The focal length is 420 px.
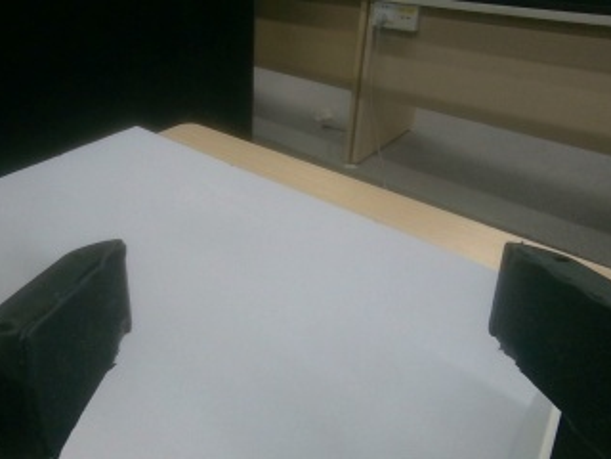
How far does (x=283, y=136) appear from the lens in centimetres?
212.8

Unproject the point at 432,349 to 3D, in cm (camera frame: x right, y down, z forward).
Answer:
(8.9, 8.5, 30.2)

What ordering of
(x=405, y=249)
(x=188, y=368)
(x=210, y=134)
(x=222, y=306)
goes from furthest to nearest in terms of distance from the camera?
(x=210, y=134)
(x=405, y=249)
(x=222, y=306)
(x=188, y=368)

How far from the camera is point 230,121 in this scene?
1551 millimetres

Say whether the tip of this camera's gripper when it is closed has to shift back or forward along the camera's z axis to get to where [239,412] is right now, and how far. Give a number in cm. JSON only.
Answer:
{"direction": "forward", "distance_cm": 14.1}

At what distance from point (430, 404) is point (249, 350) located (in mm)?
123

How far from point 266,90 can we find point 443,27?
110.0cm

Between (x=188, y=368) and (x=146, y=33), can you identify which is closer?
(x=188, y=368)

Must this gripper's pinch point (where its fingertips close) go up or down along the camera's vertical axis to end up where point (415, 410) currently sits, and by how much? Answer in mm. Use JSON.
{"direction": "down", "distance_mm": 105}

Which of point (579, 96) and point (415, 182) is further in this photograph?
point (415, 182)

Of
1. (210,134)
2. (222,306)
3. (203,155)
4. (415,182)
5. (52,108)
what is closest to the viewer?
(222,306)

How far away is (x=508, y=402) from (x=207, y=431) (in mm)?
189

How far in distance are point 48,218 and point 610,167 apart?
2.174 metres

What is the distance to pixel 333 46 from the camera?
1.697 metres

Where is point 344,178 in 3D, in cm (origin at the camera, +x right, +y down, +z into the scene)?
(4.9, -6.5, 53.6)

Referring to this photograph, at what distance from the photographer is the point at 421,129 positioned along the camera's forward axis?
220.7 cm

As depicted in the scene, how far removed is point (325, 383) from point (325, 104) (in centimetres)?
200.1

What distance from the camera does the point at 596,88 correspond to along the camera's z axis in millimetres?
1323

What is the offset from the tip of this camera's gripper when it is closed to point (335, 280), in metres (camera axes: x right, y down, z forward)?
(0.025, 0.036, 0.243)

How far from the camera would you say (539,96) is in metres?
1.414

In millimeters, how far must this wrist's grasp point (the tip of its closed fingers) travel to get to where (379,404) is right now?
189

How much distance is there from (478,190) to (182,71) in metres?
1.273

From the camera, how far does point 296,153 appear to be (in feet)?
6.488

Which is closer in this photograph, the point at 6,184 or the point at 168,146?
the point at 6,184

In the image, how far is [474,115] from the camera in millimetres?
1553

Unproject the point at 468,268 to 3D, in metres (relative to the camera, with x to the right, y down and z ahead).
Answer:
(0.142, 0.034, 0.377)

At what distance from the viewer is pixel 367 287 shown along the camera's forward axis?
0.351 meters
